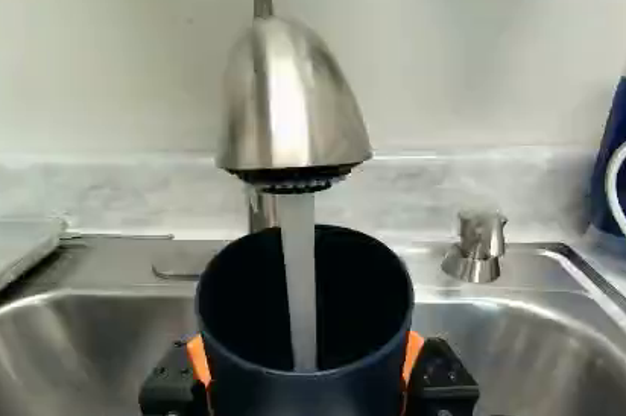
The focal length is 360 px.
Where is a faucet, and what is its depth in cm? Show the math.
Location: (474, 257)
Edge pixels: (468, 282), (483, 212)
Span in the image = sqrt((483 - 468)^2 + (282 - 212)^2) = 72 px
True span: about 6.6 cm
Depth = focal length * true span / span in the image = 360 * 6.6 / 72 = 33.0 cm
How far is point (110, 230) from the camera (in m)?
0.458
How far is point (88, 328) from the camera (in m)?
0.366
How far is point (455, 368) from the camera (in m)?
0.132
